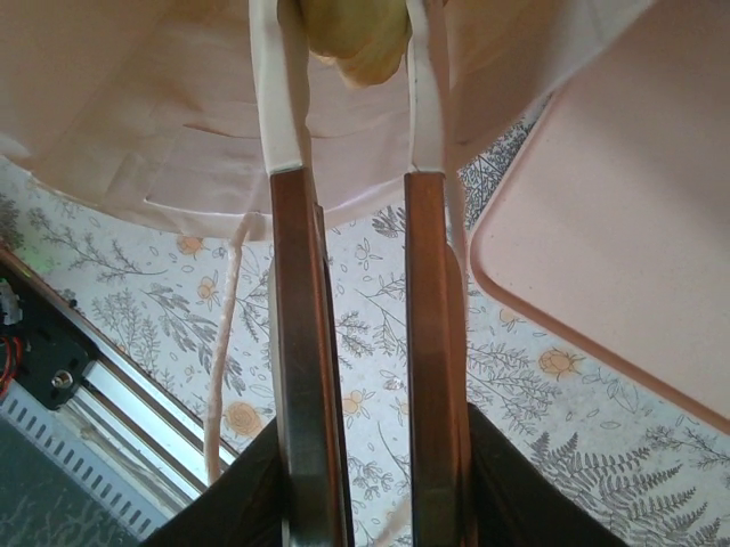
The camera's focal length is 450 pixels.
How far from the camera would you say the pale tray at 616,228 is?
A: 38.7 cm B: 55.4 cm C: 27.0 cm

C

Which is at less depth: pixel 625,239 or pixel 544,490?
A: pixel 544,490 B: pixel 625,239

A

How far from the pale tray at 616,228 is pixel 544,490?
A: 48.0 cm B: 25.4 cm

B

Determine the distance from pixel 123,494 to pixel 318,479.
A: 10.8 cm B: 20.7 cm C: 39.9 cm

C

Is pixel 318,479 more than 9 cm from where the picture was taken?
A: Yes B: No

B

